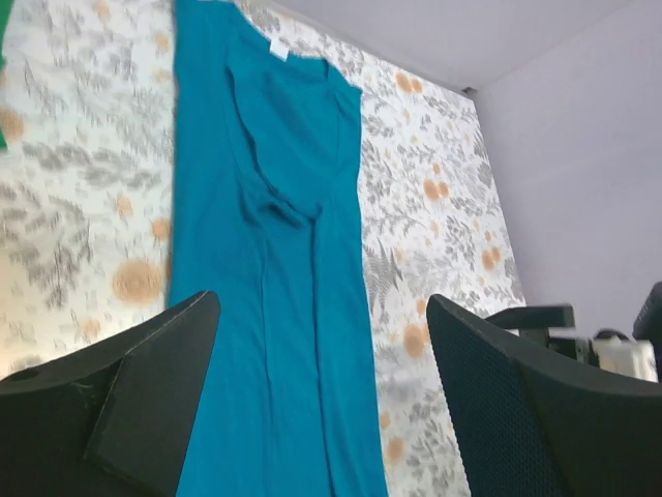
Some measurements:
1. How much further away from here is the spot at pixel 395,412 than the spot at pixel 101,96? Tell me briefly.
That's about 13 cm.
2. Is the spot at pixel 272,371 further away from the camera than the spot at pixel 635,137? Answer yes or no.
No.
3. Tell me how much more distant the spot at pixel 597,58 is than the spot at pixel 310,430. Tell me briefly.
By about 32 cm.
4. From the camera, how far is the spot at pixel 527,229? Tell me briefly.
Roughly 83 cm.
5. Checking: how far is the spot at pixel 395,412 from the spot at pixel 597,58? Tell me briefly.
The distance is about 73 cm.
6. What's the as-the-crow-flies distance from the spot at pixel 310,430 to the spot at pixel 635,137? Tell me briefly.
It comes to 73 cm.
